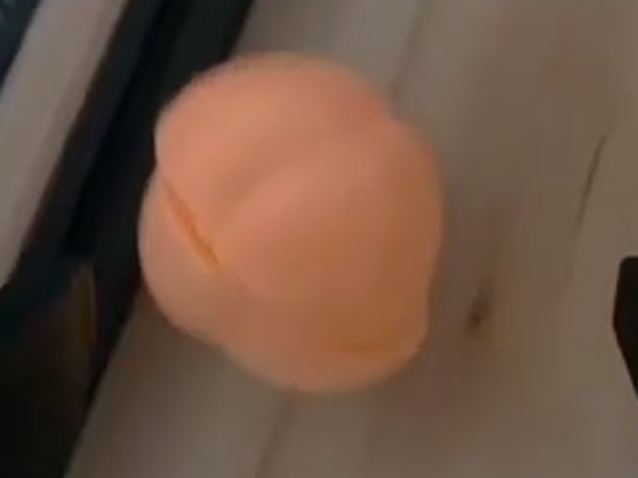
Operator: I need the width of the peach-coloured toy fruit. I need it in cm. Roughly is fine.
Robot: 5
